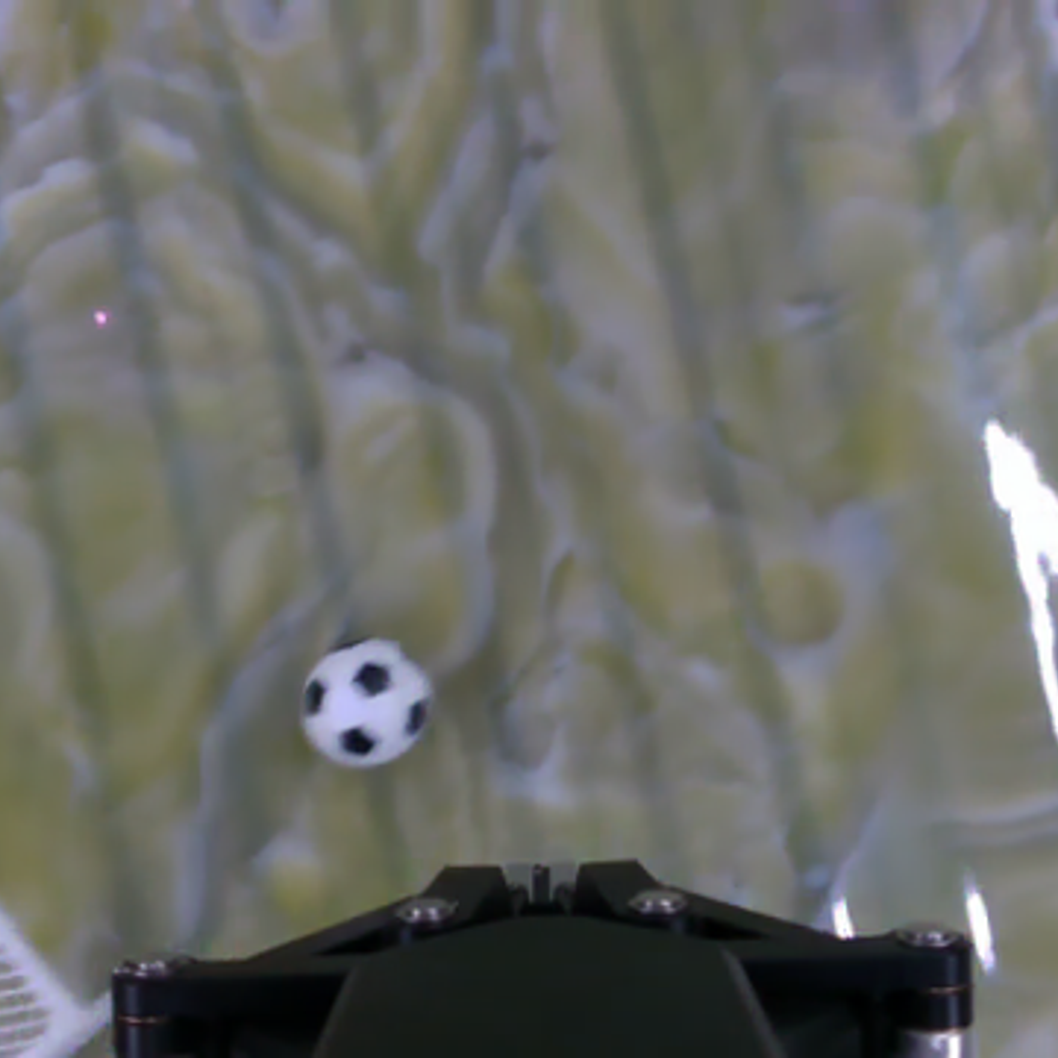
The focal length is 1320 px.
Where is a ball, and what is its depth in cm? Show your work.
Pixel: (368, 686)
Opposite edges: (304, 703), (430, 703)
Apparent size = 430 - 304 = 126 px
Actual size: about 3.5 cm
Distance from the camera = focal length * actual size / apparent size = 1320 * 3.5 / 126 = 36.7 cm
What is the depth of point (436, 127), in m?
0.405
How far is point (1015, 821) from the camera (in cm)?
38.9
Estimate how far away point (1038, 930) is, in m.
0.388
